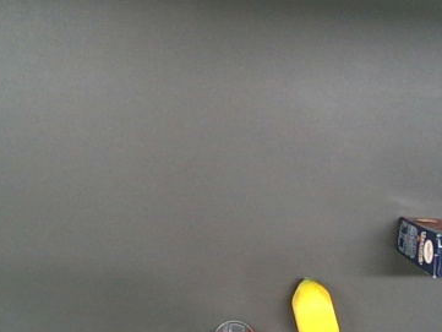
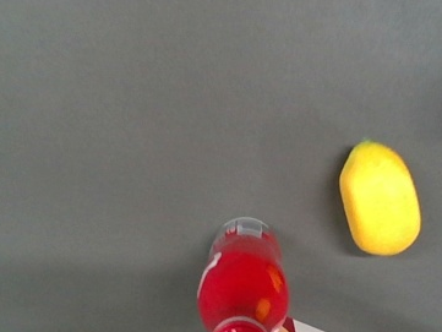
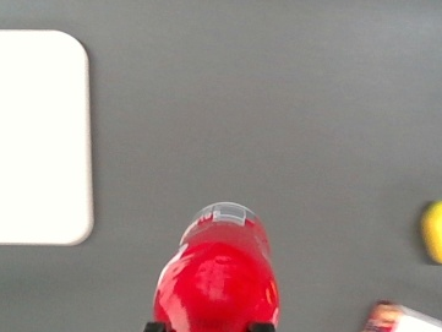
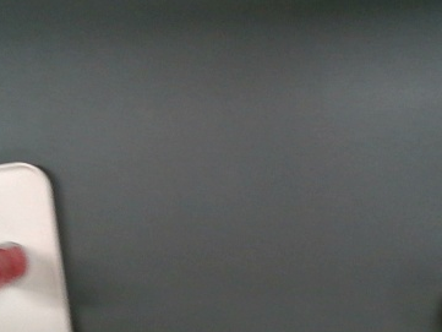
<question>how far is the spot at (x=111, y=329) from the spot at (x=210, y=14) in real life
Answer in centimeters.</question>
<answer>38.3 cm</answer>
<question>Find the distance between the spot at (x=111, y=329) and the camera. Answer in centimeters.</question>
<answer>54.9 cm</answer>
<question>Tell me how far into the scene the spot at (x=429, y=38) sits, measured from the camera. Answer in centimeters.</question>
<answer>52.3 cm</answer>
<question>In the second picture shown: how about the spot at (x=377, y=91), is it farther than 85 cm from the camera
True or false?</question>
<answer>false</answer>
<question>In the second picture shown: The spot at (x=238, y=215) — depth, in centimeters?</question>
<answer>37.2 cm</answer>
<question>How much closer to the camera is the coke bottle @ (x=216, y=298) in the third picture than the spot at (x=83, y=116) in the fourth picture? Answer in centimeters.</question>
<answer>38.6 cm</answer>
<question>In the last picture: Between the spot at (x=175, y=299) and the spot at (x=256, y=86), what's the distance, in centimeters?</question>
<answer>26.2 cm</answer>
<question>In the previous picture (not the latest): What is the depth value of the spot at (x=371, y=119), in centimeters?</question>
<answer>59.8 cm</answer>
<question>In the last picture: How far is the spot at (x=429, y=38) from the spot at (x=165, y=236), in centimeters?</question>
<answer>37.1 cm</answer>
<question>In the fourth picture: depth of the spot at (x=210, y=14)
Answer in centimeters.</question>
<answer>54.2 cm</answer>
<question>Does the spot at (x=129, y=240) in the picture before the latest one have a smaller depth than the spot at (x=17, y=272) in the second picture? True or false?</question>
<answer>false</answer>
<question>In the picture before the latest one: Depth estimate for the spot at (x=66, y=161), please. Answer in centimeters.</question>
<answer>60.0 cm</answer>
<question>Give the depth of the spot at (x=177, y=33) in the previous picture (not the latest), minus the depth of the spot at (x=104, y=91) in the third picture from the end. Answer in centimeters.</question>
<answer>22.2 cm</answer>
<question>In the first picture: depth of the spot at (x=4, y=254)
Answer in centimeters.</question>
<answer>59.1 cm</answer>
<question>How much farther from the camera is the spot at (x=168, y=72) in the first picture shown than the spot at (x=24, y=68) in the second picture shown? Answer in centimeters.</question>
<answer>20.7 cm</answer>
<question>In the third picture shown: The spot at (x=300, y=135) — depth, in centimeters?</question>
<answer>60.1 cm</answer>
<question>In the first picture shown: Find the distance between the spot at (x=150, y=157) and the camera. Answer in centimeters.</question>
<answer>57.8 cm</answer>
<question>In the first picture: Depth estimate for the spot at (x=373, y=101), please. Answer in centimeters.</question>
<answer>56.4 cm</answer>
